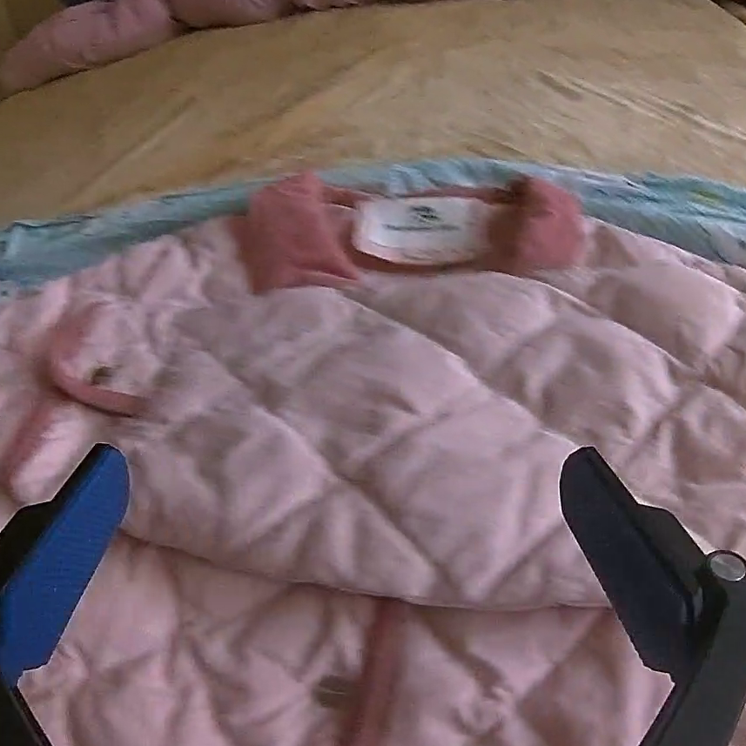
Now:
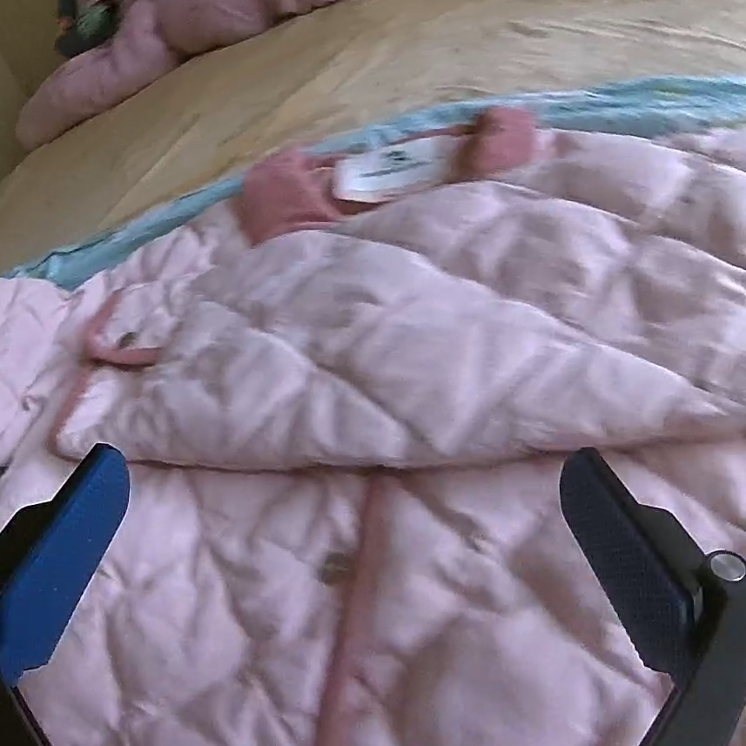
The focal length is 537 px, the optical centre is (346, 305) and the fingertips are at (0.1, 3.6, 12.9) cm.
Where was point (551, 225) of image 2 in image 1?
[604, 354]
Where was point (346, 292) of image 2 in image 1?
[376, 390]
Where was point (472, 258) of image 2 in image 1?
[516, 376]
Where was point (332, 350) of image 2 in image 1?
[356, 460]
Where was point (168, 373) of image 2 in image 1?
[151, 435]
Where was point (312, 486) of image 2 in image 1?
[313, 601]
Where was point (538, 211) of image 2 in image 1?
[591, 333]
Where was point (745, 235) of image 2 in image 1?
out of view
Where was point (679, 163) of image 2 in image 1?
[733, 304]
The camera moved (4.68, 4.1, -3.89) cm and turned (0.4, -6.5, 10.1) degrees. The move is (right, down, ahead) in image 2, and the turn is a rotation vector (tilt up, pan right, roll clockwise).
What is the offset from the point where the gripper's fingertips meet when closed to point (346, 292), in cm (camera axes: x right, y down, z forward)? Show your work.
Same point in image 1: (376, 390)
Lens distortion: small
Corrected for the turn = (376, 390) rotated by (-0.4, 6.5, -10.1) degrees = (453, 383)
Parallax in x = 453 − 346 = 107 px
Pixels from centre = 453 − 346 = 107 px
Depth = (focal length × move right − pixels from centre × move ahead) ÷ parallax = (537 × 4.68 − 107 × (-3.89)) ÷ 107 = (2513.16 − (-416.23)) ÷ 107 = 2929.39 ÷ 107 = 27.4 cm
Right of the camera = (x − centre x) × depth ÷ focal length = (346 − 346) × 27.4 ÷ 537 = 0.0 cm
Down from the camera = (y − centre y) × depth ÷ focal length = (292 − 305) × 27.4 ÷ 537 = -0.7 cm
From the fingertips = (right, down, depth) − fingertips = (0.0, -0.7, 27.4) − (0.1, 3.6, 12.9) = (-0.1, -4.3, 14.5) cm
Between the fingers? no
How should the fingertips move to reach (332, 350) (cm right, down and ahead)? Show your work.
Same point in image 1: (356, 460)
Lens distortion: small
Corrected for the turn = (356, 460) rotated by (-0.4, 6.5, -10.1) degrees = (445, 456)
Parallax in x = 445 − 332 = 113 px
Pixels from centre = 445 − 346 = 99 px
Depth = (focal length × move right − pixels from centre × move ahead) ÷ parallax = (537 × 4.68 − 99 × (-3.89)) ÷ 113 = (2513.16 − (-385.11)) ÷ 113 = 2898.27 ÷ 113 = 25.6 cm
Right of the camera = (x − centre x) × depth ÷ focal length = (332 − 346) × 25.6 ÷ 537 = -0.7 cm
Down from the camera = (y − centre y) × depth ÷ focal length = (350 − 305) × 25.6 ÷ 537 = 2.1 cm
From the fingertips = (right, down, depth) − fingertips = (-0.7, 2.1, 25.6) − (0.1, 3.6, 12.9) = (-0.8, -1.5, 12.7) cm
Between the fingers? no
